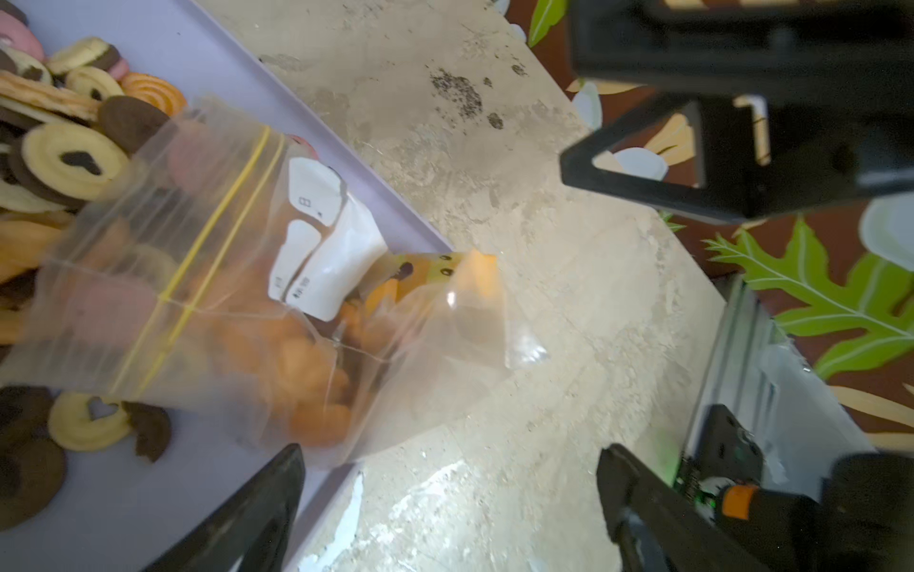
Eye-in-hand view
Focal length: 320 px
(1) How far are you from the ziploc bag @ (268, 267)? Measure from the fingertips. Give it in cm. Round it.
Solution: 9 cm
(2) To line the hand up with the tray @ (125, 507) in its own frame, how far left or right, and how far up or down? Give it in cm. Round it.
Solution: Left by 14 cm / down by 5 cm
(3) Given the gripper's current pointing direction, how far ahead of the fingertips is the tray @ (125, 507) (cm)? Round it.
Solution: 2 cm
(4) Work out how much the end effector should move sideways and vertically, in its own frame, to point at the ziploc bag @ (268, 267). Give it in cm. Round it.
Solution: Left by 6 cm / up by 4 cm
